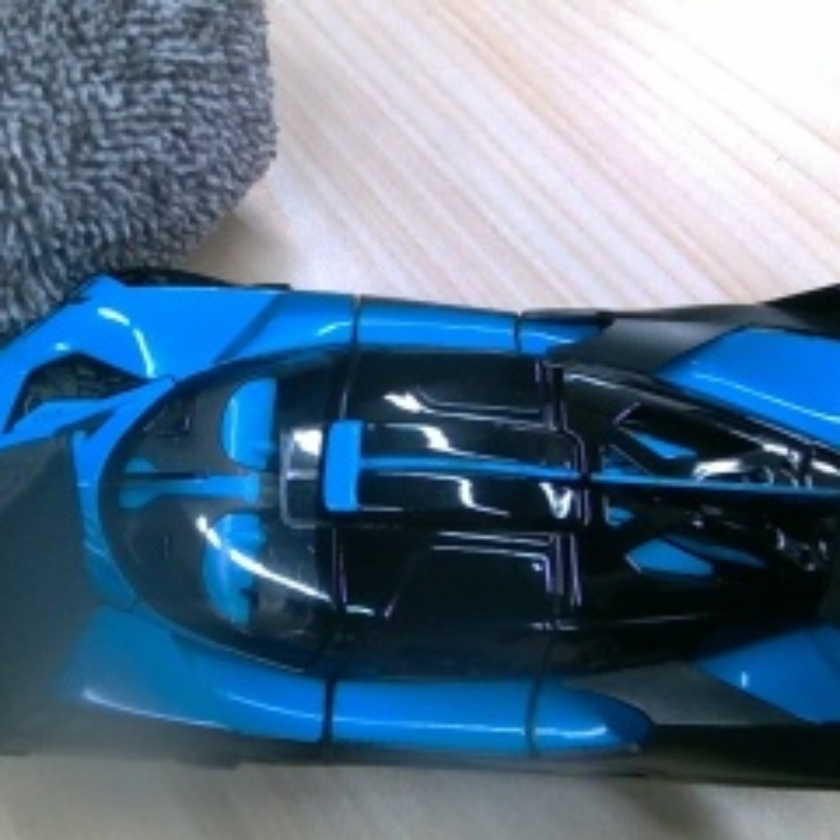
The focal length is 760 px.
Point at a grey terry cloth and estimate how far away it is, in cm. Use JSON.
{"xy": [54, 124], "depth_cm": 10.2}
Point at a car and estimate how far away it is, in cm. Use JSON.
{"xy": [460, 519], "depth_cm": 8.9}
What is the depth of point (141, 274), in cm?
11.4
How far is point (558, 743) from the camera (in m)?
0.087
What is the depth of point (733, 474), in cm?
9.5
